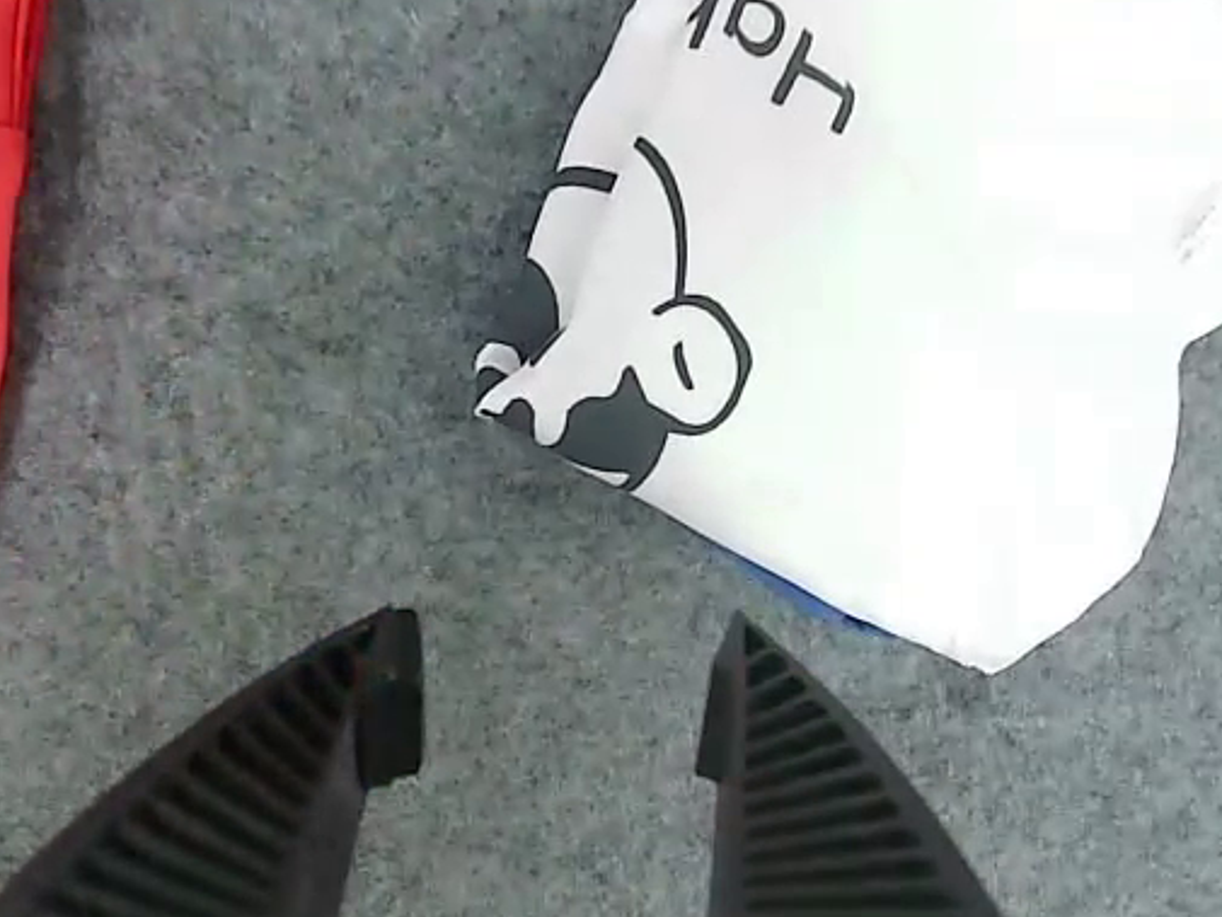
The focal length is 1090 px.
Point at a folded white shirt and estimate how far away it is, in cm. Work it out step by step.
Position in the image: (911, 252)
Opposite edges: (589, 87), (1189, 346)
Size in pixels = √((1189 − 589)² + (346 − 87)²) = 654 px
Physical size ≈ 14.0 cm
Depth = focal length × physical size ÷ size in pixels = 1090 × 14.0 ÷ 654 = 23.3 cm
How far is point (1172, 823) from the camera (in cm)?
30.8
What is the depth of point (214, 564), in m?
0.258
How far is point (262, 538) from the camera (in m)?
0.259
